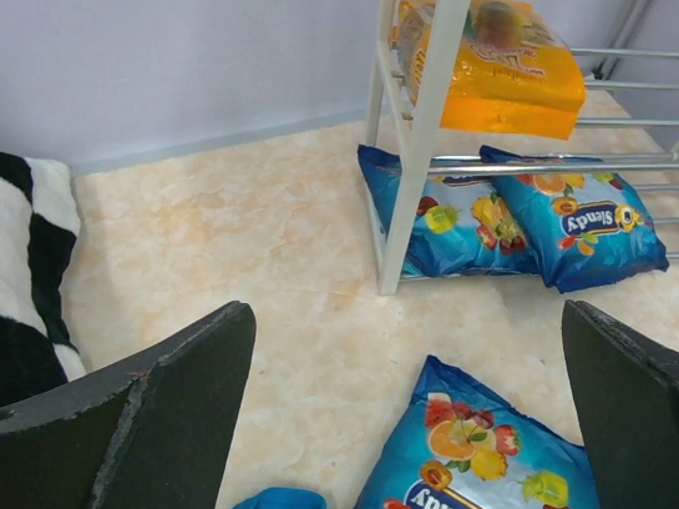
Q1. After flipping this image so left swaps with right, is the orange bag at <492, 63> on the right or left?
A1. Left.

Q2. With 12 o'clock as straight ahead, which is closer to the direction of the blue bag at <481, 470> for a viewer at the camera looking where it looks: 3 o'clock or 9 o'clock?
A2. 3 o'clock.

